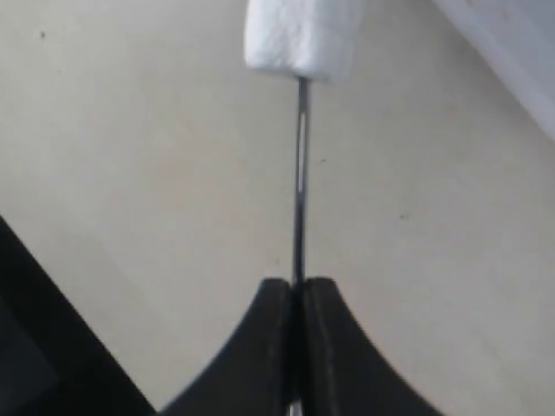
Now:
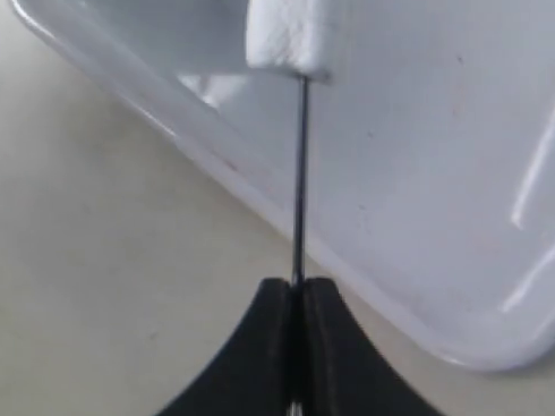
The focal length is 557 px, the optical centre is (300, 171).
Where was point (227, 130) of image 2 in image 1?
out of view
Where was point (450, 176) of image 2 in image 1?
out of view
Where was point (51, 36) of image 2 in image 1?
out of view
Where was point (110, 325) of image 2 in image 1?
[283, 140]
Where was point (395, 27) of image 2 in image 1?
out of view
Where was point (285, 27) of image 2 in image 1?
moved
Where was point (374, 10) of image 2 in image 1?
out of view
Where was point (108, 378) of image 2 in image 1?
[270, 190]
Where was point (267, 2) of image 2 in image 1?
moved
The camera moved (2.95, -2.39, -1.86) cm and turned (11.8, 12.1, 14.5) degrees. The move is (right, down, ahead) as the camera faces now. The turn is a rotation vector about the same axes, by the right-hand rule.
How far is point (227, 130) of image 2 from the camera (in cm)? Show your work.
Same point in image 1: out of view, so can't triangulate
Estimated depth ≈ 22.1 cm
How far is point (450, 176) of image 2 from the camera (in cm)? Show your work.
Same point in image 1: out of view, so can't triangulate
Estimated depth ≈ 20.1 cm
